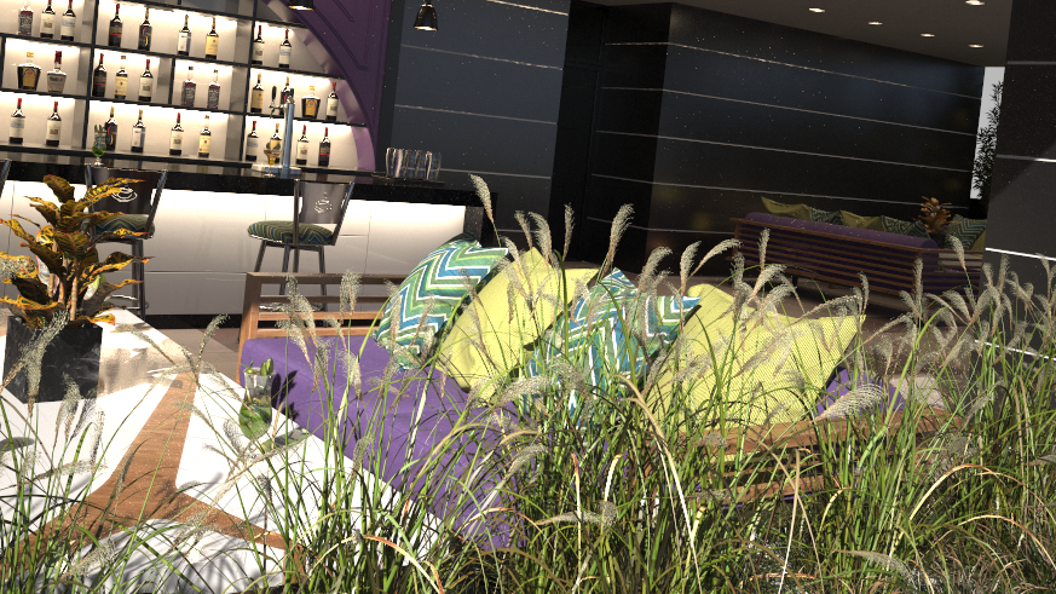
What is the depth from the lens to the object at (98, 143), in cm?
565.8
